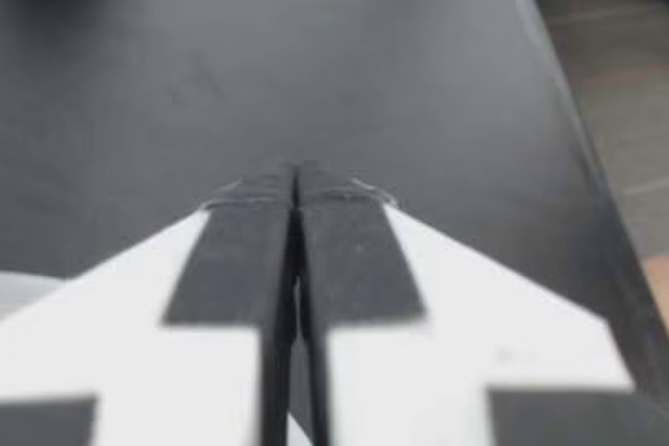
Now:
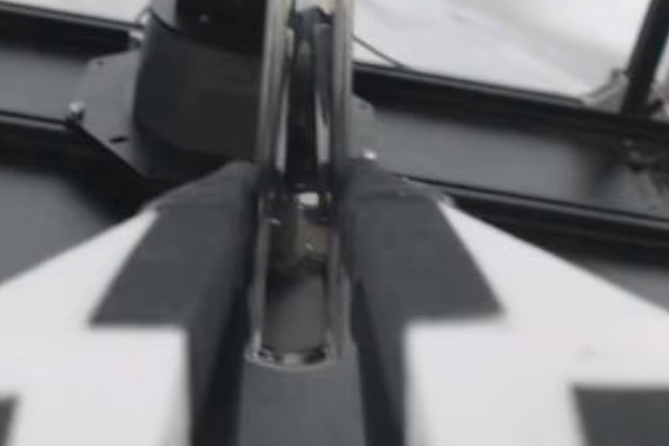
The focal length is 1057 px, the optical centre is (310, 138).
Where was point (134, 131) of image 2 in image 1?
out of view
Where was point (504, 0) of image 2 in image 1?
out of view
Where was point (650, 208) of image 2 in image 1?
out of view
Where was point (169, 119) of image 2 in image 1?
out of view
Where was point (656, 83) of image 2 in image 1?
out of view
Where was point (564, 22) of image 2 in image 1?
out of view
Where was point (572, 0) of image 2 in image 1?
out of view
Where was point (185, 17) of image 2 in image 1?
out of view
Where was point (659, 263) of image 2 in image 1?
out of view
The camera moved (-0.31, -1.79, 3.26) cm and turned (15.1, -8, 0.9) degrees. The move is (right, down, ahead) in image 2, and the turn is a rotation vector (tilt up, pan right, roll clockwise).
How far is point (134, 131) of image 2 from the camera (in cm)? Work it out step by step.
In image 1: out of view, so can't triangulate
Depth by eye ≈ 65.5 cm
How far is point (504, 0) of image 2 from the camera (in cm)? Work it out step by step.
In image 1: out of view, so can't triangulate
Depth by eye ≈ 94.4 cm
